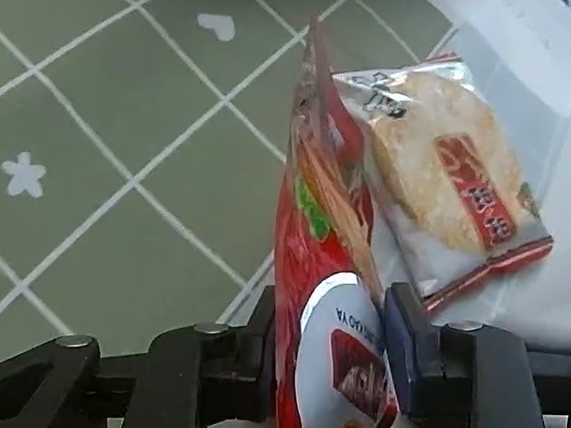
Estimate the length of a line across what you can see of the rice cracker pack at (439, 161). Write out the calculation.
Actual size ≈ 9.3 cm
Endpoints: (399, 69), (490, 277)
Size in the image = √((490 - 399)² + (277 - 69)²) = 227 px
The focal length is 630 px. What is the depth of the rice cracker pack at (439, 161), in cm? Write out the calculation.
Depth = focal length · actual size / size in the image = 630 · 9.3 / 227 = 25.8 cm
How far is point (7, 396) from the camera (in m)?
0.078
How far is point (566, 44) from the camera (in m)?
0.407
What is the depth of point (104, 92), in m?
0.197
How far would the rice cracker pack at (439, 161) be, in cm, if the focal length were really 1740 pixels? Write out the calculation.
Depth = focal length · actual size / size in the image = 1740 · 9.3 / 227 = 71.3 cm
